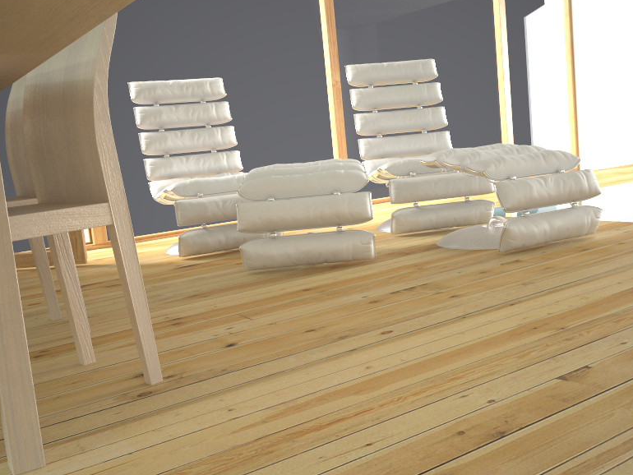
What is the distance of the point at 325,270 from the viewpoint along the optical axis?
9.83 feet

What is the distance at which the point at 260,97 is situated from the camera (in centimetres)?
509

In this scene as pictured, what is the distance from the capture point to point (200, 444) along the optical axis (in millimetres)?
1348

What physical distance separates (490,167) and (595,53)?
4672 millimetres

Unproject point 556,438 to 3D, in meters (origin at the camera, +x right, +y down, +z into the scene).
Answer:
(0.40, 0.34, 1.21)

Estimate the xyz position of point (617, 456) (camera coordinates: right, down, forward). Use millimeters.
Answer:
(471, 342, 1126)

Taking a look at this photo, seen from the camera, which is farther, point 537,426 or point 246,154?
point 246,154

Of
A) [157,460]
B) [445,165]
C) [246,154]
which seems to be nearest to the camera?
[157,460]

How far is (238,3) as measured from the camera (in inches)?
195

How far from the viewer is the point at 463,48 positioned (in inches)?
242

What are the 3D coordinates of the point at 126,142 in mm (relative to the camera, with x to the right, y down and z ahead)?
(-1185, -592, 4582)

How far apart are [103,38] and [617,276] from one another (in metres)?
1.73

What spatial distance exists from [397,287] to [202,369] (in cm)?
93

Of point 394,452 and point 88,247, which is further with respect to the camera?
point 88,247

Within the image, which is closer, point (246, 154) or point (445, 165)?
point (445, 165)

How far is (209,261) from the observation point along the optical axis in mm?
3550

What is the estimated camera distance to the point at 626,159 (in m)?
7.32

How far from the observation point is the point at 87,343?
195 cm

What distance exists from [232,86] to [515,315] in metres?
3.39

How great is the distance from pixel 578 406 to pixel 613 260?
1447 millimetres

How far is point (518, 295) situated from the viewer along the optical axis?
224 cm

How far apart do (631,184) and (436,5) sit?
2131 mm

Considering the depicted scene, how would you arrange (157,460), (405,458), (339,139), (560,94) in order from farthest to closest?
1. (560,94)
2. (339,139)
3. (157,460)
4. (405,458)
